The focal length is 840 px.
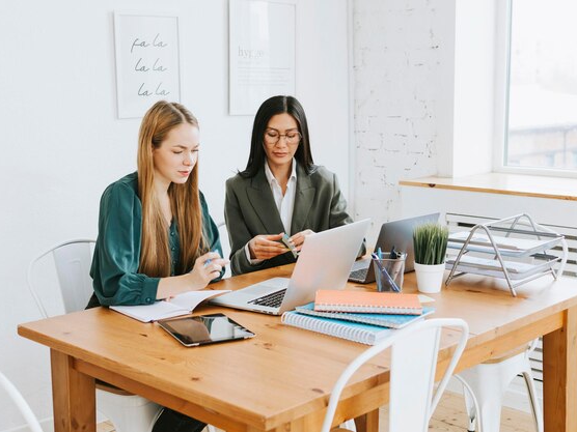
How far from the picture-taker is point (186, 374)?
171 centimetres

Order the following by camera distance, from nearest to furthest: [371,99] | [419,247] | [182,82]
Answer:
[419,247] → [182,82] → [371,99]

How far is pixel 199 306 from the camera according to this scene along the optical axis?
2.25 m

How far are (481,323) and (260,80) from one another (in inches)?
79.4

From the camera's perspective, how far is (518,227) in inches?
135

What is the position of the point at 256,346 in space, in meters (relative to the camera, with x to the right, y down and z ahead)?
(-0.07, 0.29, 1.90)

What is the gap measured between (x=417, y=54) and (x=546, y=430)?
192cm

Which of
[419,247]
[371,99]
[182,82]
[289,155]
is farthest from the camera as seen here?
[371,99]

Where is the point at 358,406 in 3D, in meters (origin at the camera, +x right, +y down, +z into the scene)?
(0.14, 0.39, 1.74)

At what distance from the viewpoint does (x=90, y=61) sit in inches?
124

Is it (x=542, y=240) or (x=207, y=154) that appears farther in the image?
(x=207, y=154)

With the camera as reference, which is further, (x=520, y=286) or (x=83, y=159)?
(x=83, y=159)

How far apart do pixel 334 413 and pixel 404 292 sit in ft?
2.46

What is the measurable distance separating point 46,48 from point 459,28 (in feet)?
5.79

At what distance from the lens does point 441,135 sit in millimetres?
3792

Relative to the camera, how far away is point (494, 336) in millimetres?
2030

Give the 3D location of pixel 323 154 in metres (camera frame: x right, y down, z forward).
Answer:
(0.17, -0.30, 4.10)

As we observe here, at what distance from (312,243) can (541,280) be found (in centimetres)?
85

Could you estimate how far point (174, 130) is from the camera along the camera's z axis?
7.98 feet

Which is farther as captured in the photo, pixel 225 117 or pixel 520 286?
pixel 225 117

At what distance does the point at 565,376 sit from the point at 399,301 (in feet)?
2.21

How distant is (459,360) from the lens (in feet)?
6.58

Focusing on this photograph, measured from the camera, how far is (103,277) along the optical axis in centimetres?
226
